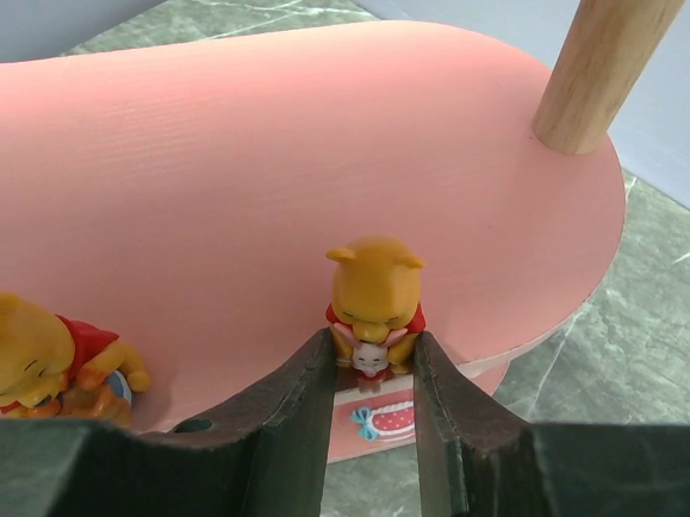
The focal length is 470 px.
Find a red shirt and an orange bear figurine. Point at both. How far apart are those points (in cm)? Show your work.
Red shirt: pixel (91, 340), depth ≈ 12.6 cm
Orange bear figurine: pixel (377, 280), depth ≈ 11.8 cm
Difference across the image ≈ 7.9 cm
Depth difference = 12.6 − 11.8 = 0.8 cm
Distance = √(difference across the image² + depth difference²) = √(7.9² + 0.8²) = 7.9 cm
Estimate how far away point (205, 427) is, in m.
0.073
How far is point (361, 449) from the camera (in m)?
0.299
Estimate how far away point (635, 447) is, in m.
0.033
